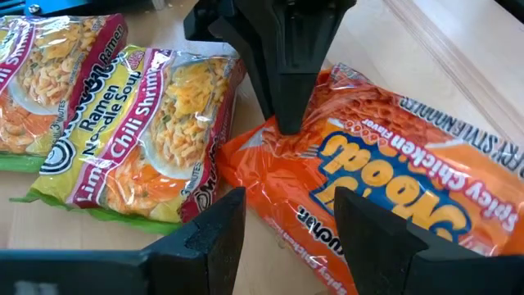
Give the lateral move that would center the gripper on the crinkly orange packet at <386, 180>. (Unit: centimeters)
Right by 5.2 cm.
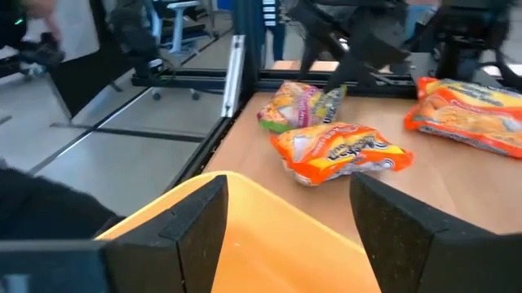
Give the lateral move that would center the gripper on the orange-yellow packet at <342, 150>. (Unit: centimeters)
Right by 7.3 cm.
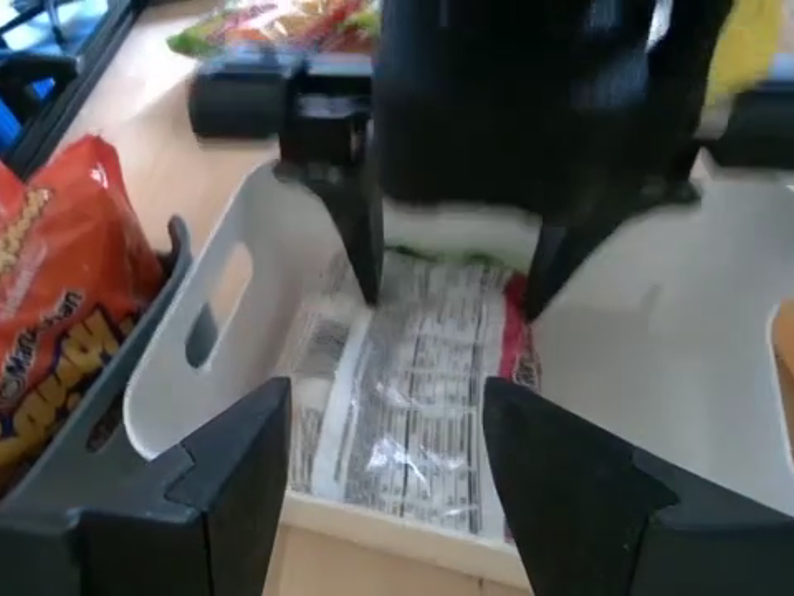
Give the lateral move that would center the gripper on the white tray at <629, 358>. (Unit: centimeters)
Right by 11.5 cm.
